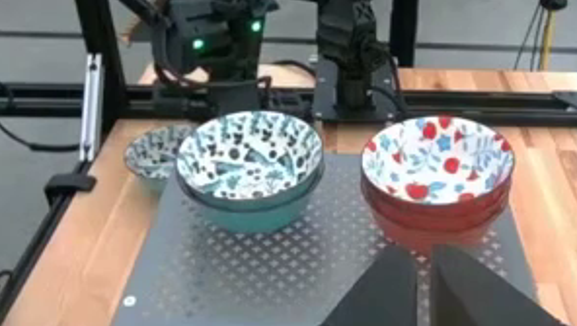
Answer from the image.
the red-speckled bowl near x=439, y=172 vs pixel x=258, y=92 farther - pixel x=258, y=92
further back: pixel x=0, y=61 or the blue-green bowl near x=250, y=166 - pixel x=0, y=61
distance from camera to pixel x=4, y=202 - 2173 mm
